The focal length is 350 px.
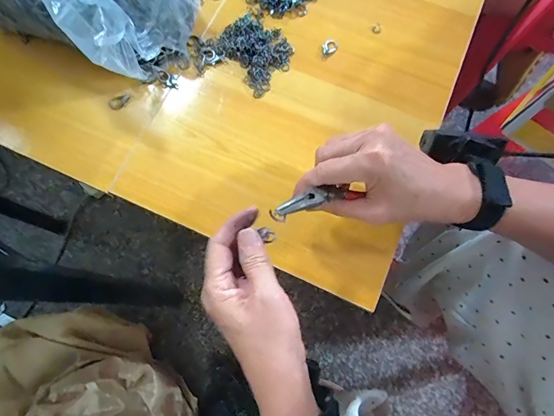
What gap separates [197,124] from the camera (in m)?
0.389

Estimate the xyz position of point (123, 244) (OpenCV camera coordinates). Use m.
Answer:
(-0.377, 0.090, 0.861)

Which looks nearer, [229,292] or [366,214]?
[229,292]

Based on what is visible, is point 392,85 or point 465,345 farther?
point 465,345

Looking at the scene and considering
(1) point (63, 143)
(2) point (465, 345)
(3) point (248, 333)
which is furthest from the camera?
(2) point (465, 345)

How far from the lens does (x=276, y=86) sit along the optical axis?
0.402 meters

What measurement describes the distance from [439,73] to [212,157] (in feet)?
0.914

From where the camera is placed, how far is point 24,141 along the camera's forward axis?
1.248 ft

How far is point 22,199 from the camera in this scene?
2.885 ft

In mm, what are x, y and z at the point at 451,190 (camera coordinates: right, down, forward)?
(138, -14, 280)

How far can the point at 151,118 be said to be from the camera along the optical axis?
0.390m

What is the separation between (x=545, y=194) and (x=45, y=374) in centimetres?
82.7

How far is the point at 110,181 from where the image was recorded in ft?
1.205

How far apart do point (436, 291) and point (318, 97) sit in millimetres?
364

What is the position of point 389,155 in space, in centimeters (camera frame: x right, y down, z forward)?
(8.4, -3.9, 26.5)

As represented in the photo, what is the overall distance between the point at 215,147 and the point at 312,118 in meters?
0.111

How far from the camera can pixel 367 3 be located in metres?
0.443

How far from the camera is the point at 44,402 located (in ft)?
1.994

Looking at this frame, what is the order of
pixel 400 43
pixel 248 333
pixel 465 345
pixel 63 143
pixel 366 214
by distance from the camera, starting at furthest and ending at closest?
pixel 465 345 → pixel 400 43 → pixel 63 143 → pixel 366 214 → pixel 248 333

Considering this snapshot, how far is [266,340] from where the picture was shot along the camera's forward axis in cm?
24.4

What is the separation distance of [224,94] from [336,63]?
136 millimetres

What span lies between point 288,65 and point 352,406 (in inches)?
16.67

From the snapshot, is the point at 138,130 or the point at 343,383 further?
the point at 343,383
